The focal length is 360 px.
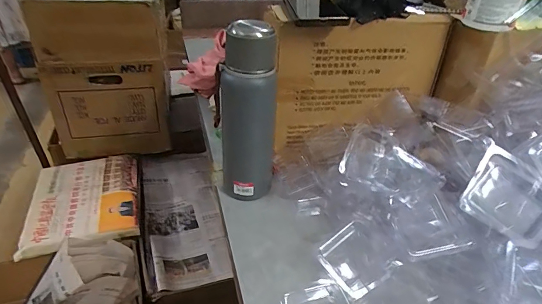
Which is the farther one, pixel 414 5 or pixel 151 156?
pixel 151 156

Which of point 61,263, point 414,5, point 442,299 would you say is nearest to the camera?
point 442,299

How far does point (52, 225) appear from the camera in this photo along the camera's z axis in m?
0.919

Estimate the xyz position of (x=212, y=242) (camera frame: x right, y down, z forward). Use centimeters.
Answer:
(-16.2, 25.1, 99.9)

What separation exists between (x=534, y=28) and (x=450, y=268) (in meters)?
0.378

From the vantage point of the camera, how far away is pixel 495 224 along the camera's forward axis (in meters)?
0.447

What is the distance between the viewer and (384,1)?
530 mm

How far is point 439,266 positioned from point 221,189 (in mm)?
354

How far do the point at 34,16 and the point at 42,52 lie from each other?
0.102 meters

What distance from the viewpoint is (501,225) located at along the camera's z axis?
44.4cm

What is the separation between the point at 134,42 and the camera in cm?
101.6

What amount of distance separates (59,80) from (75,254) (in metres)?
0.500

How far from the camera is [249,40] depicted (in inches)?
18.24

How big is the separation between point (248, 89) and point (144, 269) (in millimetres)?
622

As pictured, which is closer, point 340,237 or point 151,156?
point 340,237

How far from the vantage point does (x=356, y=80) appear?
0.611m

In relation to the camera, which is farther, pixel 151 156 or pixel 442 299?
pixel 151 156

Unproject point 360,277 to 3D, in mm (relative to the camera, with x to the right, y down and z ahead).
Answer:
(116, 162, 463)

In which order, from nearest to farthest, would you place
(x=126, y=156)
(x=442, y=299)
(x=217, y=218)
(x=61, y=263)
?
(x=442, y=299) < (x=61, y=263) < (x=217, y=218) < (x=126, y=156)

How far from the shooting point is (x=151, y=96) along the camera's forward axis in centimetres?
109.2

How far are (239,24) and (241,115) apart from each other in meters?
0.130

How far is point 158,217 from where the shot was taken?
3.496ft

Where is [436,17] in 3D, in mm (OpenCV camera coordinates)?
(264, -215, 572)
